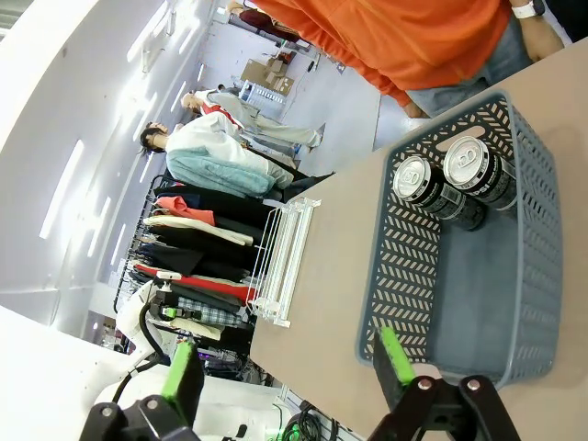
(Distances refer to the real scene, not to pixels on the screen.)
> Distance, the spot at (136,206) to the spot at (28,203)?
2.61 m.
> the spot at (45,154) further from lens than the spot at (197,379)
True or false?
True.
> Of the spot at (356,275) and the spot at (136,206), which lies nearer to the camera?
The spot at (356,275).
